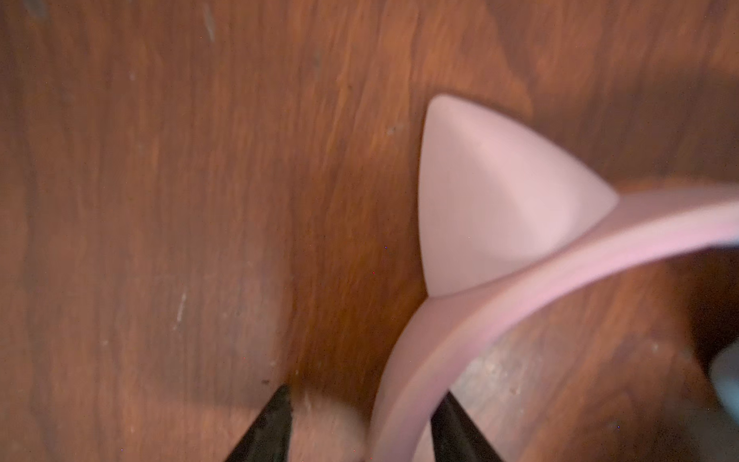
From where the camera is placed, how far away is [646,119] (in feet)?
0.270

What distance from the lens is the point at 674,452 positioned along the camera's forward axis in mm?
109

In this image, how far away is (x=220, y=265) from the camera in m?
0.084

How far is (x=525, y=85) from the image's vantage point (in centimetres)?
7.9

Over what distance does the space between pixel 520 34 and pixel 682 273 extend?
0.091m

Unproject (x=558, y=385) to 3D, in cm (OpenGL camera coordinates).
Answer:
(7.0, -5.3, -10.0)

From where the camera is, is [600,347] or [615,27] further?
[600,347]

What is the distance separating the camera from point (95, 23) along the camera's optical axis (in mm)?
70

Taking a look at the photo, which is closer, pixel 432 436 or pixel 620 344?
pixel 432 436

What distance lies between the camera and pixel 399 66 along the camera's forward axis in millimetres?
76

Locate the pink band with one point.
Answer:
(568, 269)

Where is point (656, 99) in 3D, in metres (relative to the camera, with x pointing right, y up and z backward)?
(0.083, 0.035, -0.081)

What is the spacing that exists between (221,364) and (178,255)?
38 mm

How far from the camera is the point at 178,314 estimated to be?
86 millimetres

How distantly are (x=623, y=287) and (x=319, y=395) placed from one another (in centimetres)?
11.0

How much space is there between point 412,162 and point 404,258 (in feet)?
0.091

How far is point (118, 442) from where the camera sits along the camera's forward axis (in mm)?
95
